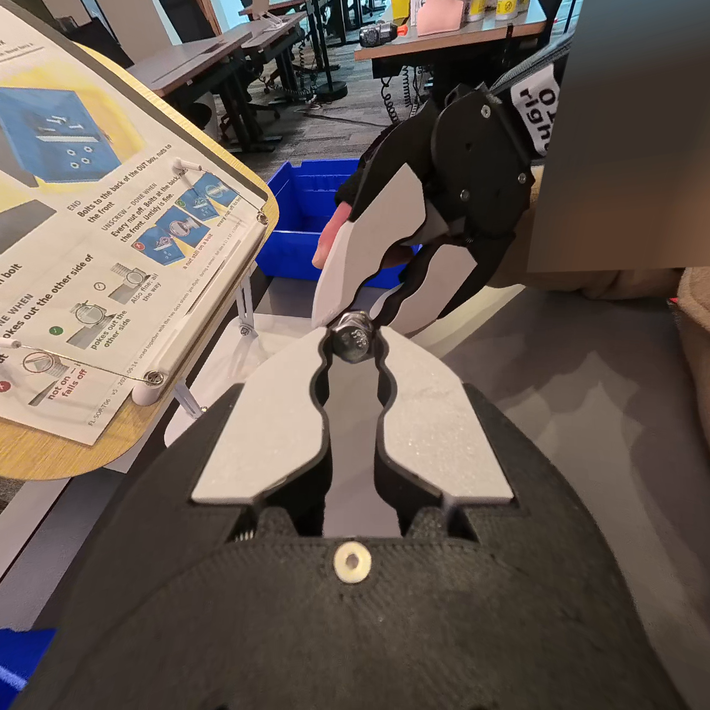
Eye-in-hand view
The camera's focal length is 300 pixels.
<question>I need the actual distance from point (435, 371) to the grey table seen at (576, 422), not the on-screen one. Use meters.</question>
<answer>Roughly 0.308 meters.</answer>
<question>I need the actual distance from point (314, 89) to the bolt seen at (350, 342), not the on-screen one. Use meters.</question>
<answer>Roughly 4.480 meters.</answer>
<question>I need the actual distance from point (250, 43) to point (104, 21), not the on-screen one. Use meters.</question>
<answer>Roughly 1.013 meters.</answer>
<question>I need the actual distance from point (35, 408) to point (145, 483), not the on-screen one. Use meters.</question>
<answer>Roughly 0.191 meters.</answer>
